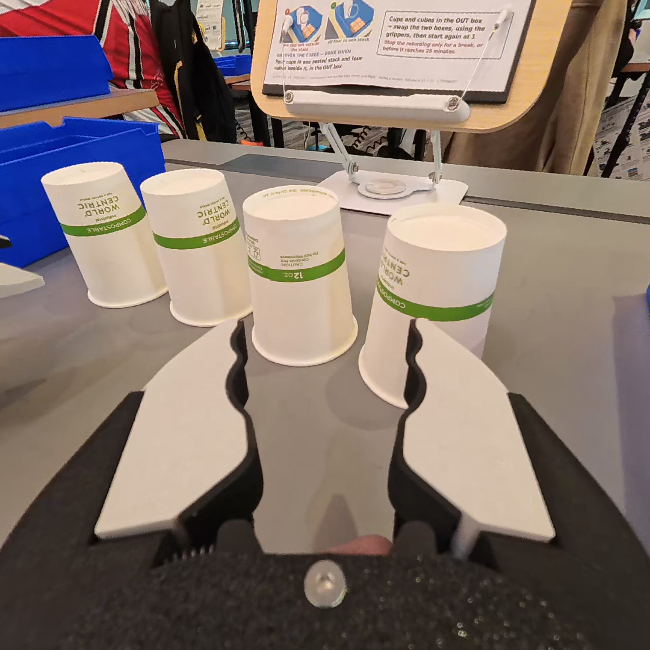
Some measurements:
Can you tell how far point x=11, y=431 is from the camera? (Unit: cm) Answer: roughly 22.8 centimeters
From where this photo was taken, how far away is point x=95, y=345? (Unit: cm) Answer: roughly 29.4 centimeters
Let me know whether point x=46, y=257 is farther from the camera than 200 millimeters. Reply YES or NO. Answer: YES
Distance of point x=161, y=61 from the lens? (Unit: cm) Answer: roughly 128.7 centimeters
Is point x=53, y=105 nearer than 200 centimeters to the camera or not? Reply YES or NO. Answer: YES
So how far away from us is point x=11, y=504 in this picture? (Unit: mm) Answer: roughly 189 millimeters
